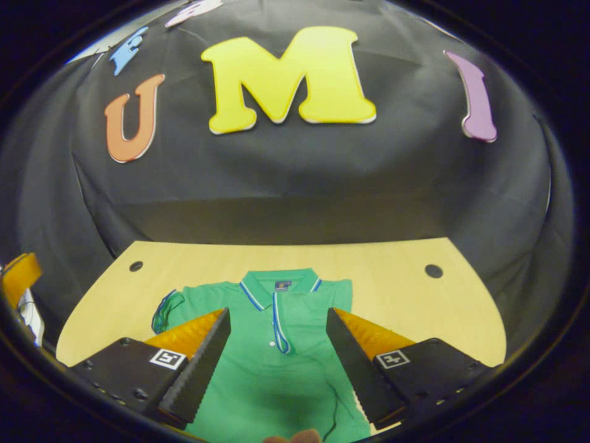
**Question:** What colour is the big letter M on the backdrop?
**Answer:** Yellow

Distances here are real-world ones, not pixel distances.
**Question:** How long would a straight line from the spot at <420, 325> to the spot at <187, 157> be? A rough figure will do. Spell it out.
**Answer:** Six hundred sixty millimetres.

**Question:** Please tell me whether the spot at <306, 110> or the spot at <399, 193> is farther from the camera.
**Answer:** The spot at <399, 193>.

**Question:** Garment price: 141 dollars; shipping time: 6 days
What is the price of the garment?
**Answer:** 141 dollars

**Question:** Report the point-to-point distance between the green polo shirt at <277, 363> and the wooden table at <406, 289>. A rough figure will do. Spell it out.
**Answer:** Three hundred eighteen millimetres.

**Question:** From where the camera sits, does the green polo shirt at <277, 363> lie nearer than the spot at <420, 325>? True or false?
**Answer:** True.

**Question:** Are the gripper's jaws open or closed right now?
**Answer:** Open

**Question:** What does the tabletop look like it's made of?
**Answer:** Light wood

